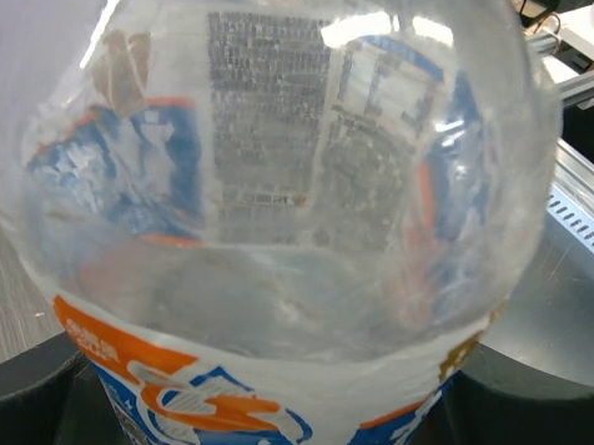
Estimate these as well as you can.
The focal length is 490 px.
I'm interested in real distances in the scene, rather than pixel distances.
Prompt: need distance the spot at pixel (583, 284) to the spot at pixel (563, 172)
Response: 7.1 inches.

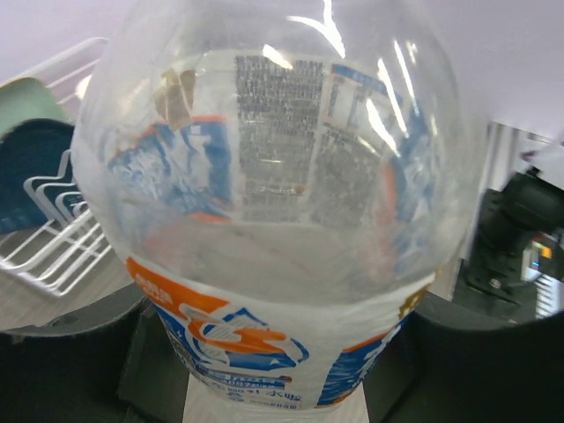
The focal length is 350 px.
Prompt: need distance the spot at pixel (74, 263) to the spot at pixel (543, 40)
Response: 31.5 inches.

